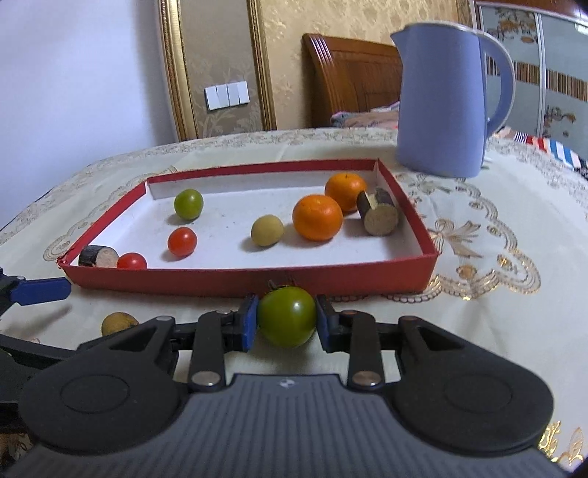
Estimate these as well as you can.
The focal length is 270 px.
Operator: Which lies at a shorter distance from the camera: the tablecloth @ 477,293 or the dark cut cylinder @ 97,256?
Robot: tablecloth
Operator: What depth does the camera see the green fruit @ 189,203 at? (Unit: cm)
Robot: 28.5
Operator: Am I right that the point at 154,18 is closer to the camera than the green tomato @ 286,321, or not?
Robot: no
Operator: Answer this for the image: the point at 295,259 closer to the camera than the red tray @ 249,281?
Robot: no
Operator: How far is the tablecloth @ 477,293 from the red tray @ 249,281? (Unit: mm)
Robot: 167
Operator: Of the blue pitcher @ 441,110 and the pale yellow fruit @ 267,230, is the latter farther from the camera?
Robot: no
